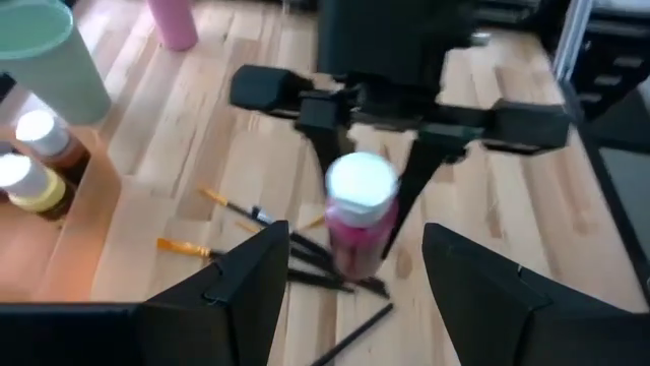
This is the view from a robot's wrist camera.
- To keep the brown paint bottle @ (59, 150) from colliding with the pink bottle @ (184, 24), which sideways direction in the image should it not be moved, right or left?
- right
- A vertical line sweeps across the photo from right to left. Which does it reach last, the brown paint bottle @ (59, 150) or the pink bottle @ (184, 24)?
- the brown paint bottle
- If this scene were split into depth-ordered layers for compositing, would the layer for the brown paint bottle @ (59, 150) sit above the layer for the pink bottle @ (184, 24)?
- yes
